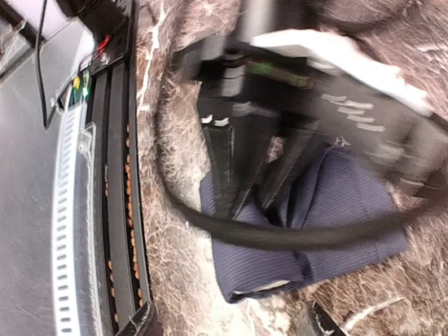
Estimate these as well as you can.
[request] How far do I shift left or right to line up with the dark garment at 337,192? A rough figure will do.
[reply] 0.07m right, roughly.
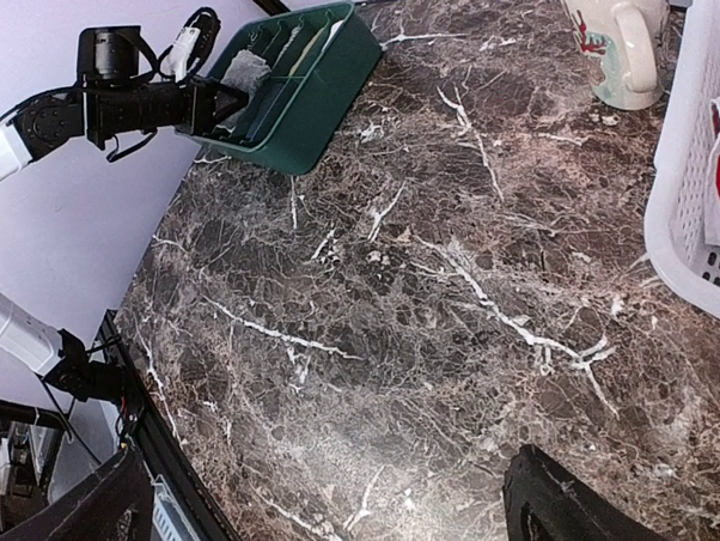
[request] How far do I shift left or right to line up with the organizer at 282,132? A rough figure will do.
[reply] 0.05m left, roughly.
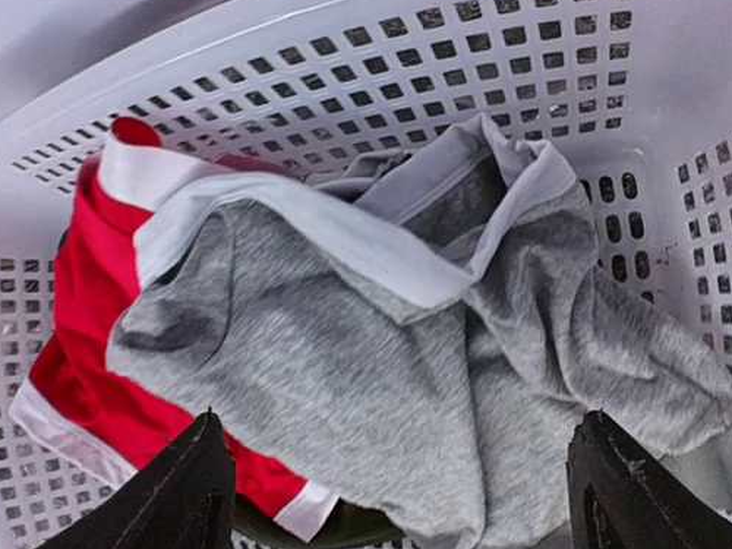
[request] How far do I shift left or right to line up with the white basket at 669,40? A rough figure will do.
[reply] 0.08m right, roughly.
